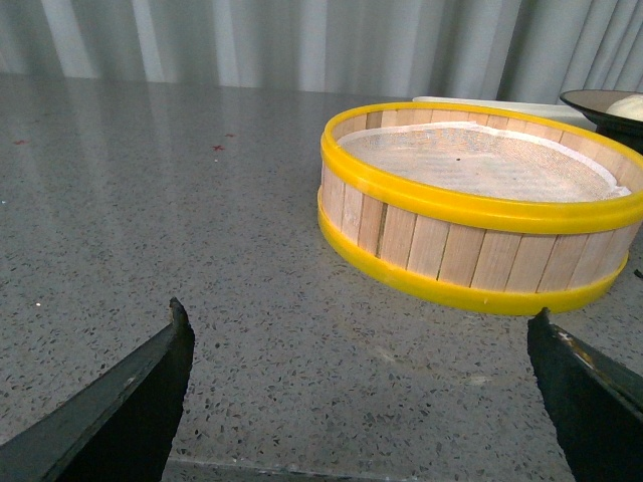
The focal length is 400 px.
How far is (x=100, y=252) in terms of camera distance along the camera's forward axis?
0.259 metres

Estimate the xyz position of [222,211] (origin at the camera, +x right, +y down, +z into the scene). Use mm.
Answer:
(-78, -28, 316)

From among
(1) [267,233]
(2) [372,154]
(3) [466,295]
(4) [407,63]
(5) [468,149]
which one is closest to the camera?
(3) [466,295]

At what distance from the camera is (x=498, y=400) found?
175 millimetres

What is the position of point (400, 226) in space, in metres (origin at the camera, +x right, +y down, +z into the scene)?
(0.044, -0.011, 0.221)

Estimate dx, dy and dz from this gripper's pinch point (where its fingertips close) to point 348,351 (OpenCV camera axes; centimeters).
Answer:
(0.4, 3.0, 9.4)

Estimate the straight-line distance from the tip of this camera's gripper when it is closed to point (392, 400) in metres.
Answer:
0.087

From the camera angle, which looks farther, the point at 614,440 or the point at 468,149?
the point at 468,149

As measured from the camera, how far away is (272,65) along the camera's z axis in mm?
732

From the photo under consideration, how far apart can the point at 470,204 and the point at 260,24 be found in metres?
0.637

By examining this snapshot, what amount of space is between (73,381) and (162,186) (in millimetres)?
214

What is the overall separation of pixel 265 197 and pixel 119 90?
1.683 feet

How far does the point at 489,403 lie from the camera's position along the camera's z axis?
0.173 meters

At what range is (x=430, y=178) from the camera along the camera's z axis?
31.9 cm

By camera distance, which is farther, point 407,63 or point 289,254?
point 407,63

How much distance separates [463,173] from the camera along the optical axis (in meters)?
0.333

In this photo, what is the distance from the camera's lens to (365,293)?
0.775 ft

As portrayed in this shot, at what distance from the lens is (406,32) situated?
2.196ft

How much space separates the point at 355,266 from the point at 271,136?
0.950ft

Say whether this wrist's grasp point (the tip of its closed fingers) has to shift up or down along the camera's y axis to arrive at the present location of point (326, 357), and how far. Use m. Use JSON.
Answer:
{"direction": "down", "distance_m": 0.032}

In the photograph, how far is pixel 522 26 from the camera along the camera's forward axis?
67.3cm

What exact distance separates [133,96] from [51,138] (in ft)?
0.791

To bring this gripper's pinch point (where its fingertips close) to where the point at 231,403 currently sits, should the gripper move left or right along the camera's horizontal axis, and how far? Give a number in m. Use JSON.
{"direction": "left", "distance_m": 0.046}

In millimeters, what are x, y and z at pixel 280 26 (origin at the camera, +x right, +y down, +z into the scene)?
(-71, -386, 699)

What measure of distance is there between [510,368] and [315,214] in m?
0.180

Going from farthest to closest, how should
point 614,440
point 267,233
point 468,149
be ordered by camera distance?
point 468,149 > point 267,233 > point 614,440
